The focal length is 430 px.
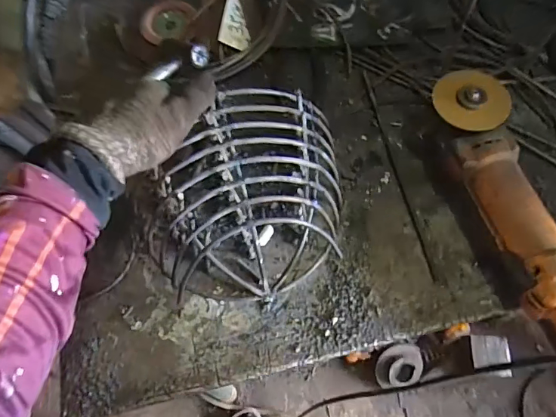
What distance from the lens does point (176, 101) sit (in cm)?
38.2

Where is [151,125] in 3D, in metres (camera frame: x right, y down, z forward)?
(-0.106, -0.069, 0.363)

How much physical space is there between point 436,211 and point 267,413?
2.966 ft

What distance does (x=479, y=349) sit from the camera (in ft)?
3.831

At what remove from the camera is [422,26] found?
0.581 m

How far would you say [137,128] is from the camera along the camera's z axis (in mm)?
357

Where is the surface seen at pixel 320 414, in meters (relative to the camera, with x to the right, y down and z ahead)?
(0.116, 0.561, 1.186)

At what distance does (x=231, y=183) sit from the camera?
39.5cm

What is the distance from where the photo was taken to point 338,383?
1.211 metres

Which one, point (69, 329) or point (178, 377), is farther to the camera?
point (178, 377)

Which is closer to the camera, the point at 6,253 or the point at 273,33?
the point at 6,253

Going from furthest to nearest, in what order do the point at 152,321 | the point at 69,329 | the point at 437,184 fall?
the point at 437,184 > the point at 152,321 > the point at 69,329

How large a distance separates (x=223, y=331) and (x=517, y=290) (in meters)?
0.285

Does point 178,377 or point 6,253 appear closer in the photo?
point 6,253

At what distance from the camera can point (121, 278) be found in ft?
1.474

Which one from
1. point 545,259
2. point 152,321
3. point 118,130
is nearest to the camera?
point 118,130

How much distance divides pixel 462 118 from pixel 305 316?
25.8 centimetres

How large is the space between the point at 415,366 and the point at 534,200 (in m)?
0.880

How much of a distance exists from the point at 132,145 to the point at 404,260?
0.978 ft

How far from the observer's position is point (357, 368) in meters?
1.211

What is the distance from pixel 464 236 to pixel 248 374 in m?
0.271

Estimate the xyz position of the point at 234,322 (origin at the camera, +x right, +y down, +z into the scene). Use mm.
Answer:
(-43, 114, 434)

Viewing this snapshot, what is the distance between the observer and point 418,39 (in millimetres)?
583
